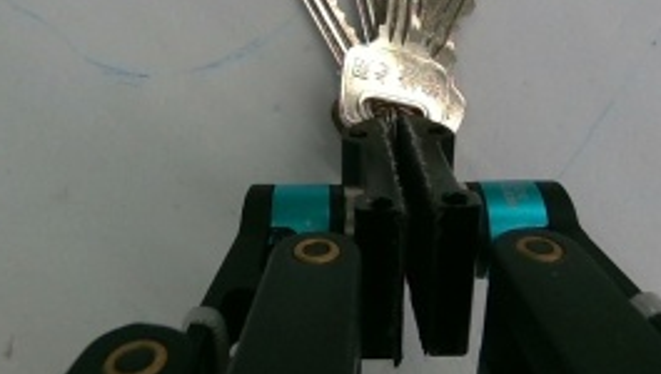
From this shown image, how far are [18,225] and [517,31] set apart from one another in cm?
11.9

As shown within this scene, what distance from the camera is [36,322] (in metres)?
0.110

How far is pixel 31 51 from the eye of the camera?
0.380 ft

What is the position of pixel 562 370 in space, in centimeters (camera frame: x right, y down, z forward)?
(2.2, 1.8, 5.4)

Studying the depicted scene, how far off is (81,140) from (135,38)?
2.5cm

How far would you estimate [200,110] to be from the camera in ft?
0.387

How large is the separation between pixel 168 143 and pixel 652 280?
0.368ft

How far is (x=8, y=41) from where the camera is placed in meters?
0.116

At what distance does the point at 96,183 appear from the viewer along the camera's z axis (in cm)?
11.4

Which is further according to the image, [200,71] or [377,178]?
[200,71]

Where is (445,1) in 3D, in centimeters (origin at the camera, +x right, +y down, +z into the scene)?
(2.7, -4.3, 12.2)

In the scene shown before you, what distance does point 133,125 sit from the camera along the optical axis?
0.381 feet

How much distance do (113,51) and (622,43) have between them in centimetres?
12.0

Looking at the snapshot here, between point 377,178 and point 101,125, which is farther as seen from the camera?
point 101,125

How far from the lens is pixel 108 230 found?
0.113m

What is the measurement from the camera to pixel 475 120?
0.406 ft

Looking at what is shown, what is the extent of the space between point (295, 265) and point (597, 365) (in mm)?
33

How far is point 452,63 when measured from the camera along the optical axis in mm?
122

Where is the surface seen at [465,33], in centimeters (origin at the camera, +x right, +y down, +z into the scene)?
(3.2, -3.6, 12.6)

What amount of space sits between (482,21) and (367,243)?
75 millimetres

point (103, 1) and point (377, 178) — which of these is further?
point (103, 1)
